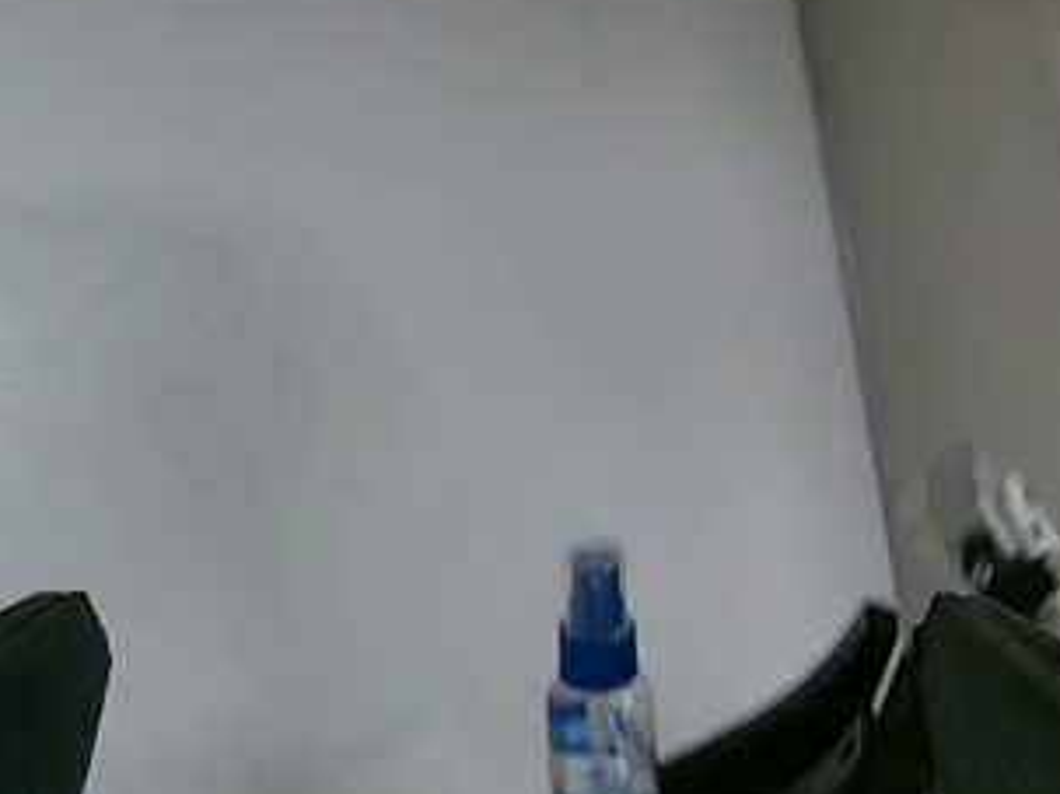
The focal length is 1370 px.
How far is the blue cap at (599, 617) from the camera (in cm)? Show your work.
Physical size ≈ 4.2 cm
Opposite edges: (599, 543), (599, 687)
Size in pixels = 687 − 543 = 144 px
Distance from the camera = focal length × physical size / size in pixels = 1370 × 4.2 / 144 = 40.0 cm
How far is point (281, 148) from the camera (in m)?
0.50
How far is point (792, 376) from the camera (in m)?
0.81
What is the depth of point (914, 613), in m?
0.89
